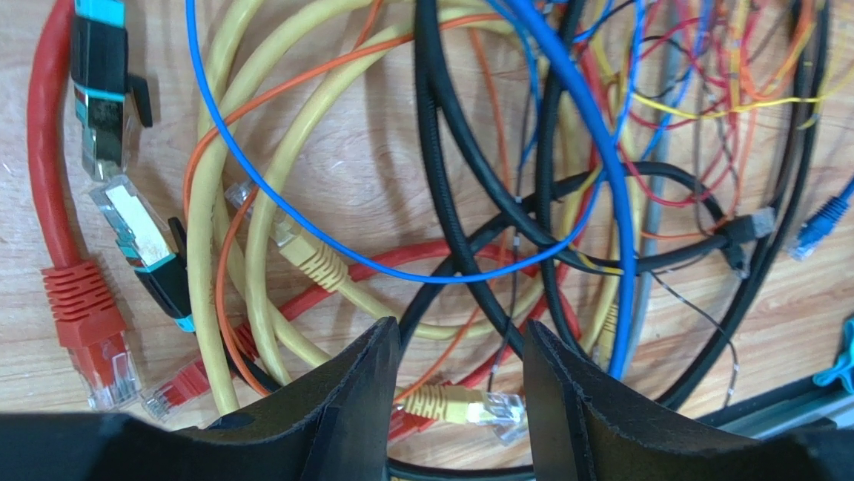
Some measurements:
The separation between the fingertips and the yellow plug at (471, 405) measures 40 mm.
